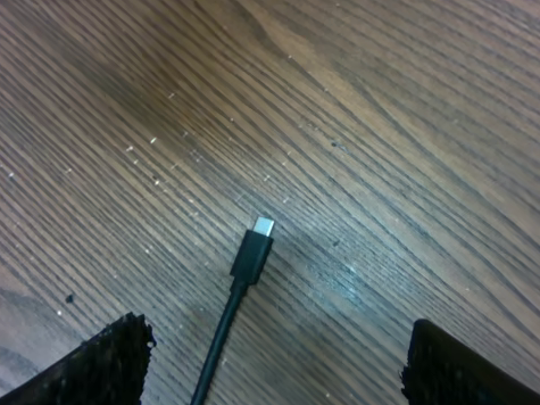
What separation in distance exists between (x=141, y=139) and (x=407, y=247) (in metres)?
0.127

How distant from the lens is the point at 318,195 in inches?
6.35

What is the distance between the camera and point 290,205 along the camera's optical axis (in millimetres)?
160

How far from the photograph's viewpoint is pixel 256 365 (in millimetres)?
146

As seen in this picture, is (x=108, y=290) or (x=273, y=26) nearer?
(x=108, y=290)

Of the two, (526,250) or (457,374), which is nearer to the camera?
(457,374)

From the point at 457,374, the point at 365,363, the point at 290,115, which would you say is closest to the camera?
the point at 457,374

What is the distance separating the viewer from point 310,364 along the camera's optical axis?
0.146 metres

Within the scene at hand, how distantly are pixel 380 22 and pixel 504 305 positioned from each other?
144mm

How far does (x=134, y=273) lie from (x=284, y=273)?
0.062 metres

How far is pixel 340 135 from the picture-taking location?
0.549 ft

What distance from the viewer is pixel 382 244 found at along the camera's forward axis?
0.157 m

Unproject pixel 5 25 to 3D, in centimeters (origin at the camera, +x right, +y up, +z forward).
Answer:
(-12.7, 8.5, 18.0)

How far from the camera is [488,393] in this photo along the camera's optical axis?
60 mm

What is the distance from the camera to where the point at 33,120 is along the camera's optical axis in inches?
6.68

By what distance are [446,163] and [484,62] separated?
5.9 centimetres

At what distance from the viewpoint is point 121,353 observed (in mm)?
77

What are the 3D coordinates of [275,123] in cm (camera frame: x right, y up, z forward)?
(0.3, 3.6, 16.9)

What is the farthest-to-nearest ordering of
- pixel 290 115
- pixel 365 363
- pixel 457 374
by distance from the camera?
pixel 290 115 → pixel 365 363 → pixel 457 374

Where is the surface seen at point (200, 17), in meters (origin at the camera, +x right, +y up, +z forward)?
(-0.034, 0.091, 0.181)

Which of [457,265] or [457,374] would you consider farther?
[457,265]

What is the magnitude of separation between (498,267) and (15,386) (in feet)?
0.663
